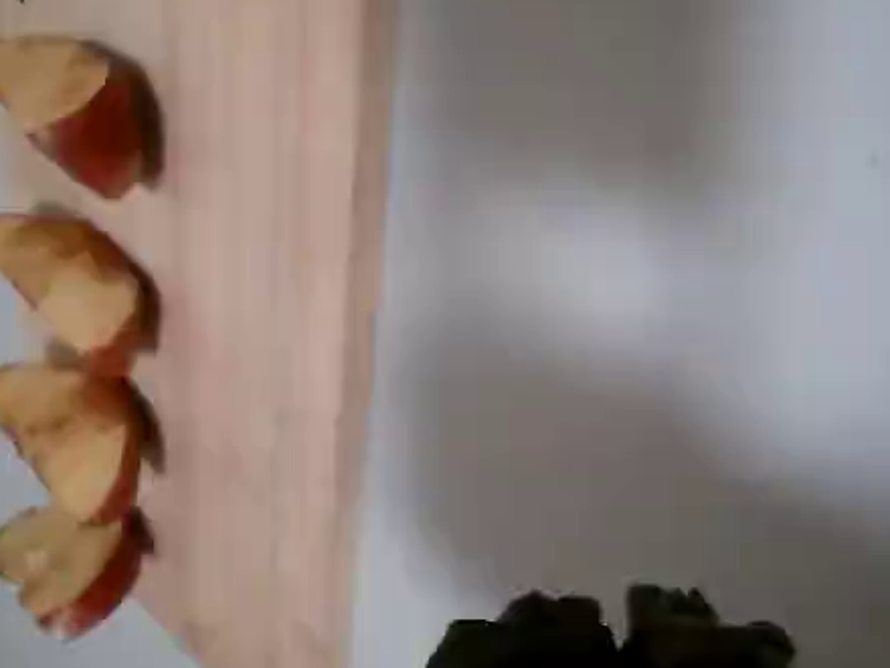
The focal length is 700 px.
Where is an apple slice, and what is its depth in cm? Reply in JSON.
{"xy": [67, 92], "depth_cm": 10.9}
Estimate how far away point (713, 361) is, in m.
0.08
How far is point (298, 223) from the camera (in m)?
0.11
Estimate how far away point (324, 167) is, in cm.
10.4
